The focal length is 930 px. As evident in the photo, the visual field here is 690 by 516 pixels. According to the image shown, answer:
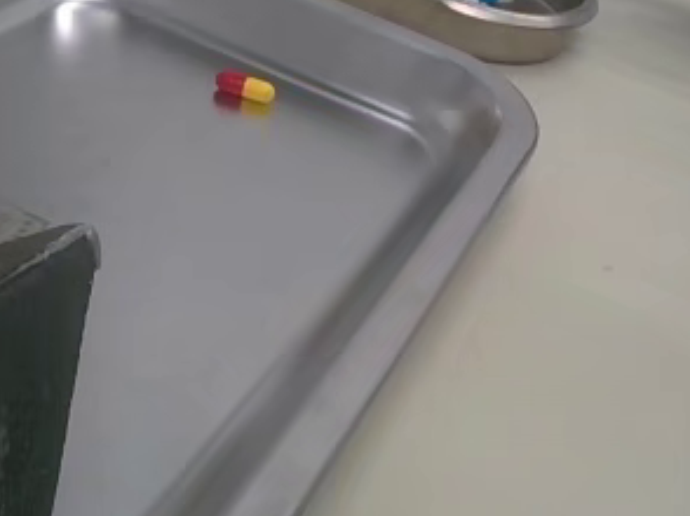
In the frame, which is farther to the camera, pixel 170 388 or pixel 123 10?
pixel 123 10

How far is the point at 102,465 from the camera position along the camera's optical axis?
190 millimetres

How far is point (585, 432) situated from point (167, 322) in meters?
0.103

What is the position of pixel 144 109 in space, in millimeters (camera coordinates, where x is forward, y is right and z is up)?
(296, -64, 48)

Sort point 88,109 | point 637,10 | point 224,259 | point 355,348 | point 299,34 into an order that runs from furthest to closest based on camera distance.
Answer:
1. point 637,10
2. point 299,34
3. point 88,109
4. point 224,259
5. point 355,348

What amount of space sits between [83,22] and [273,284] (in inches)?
5.81

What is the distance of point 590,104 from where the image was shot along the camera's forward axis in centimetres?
36.4

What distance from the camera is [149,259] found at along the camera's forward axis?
0.241 meters

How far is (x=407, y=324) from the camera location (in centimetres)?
20.7

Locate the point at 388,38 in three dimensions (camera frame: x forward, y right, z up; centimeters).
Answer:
(32.0, 1.6, 7.7)

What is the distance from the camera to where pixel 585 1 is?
38.0 centimetres

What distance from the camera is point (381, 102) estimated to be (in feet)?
1.063

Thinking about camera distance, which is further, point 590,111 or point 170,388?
point 590,111

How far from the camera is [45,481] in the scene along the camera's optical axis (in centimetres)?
8.6

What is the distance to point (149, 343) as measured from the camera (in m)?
0.218

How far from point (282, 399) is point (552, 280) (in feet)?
0.324

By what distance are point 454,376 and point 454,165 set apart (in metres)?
0.088

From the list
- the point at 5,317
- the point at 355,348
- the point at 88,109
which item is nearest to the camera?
the point at 5,317

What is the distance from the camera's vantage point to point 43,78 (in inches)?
11.68

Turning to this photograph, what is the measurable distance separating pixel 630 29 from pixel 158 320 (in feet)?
0.988

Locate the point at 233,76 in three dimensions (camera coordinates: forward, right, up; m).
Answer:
(0.310, -0.037, 0.061)

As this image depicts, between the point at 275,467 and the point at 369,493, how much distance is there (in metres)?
0.037

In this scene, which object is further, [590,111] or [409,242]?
[590,111]
